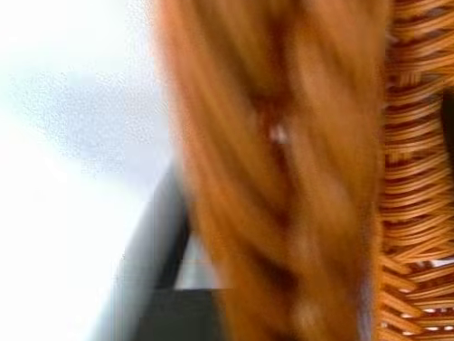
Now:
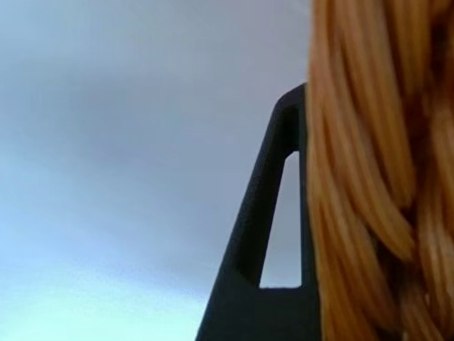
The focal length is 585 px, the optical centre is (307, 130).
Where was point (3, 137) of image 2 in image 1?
[86, 177]
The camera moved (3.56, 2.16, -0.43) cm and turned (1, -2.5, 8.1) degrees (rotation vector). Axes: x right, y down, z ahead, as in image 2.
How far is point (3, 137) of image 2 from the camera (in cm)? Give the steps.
In image 1: (86, 177)
Lens distortion: small
Without the rotation = (86, 177) rotated by (-1, 2.5, -8.1) degrees = (124, 215)
Parallax in x = 124 − 3 = 121 px
Pixels from centre = 124 − 307 = -183 px
Depth = (focal length × move right − pixels from centre × move ahead) / parallax = (585 × 3.56 − (-183) × (-0.43)) / 121 = (2082.6 − 78.69) / 121 = 2003.91 / 121 = 16.6 cm
